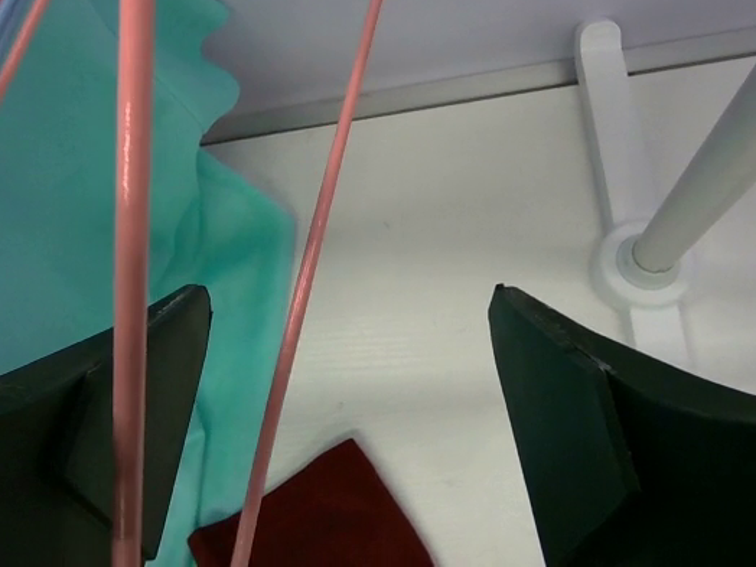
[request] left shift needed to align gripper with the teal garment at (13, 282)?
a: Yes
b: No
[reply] a: Yes
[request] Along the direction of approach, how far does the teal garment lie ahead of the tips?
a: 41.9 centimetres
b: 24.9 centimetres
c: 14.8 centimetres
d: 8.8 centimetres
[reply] d: 8.8 centimetres
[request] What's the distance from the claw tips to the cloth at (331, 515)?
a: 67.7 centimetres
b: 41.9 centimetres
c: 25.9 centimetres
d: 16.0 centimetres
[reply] c: 25.9 centimetres
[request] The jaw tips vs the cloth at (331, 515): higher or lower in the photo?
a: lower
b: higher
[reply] b: higher
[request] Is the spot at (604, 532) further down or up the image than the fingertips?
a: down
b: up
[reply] a: down
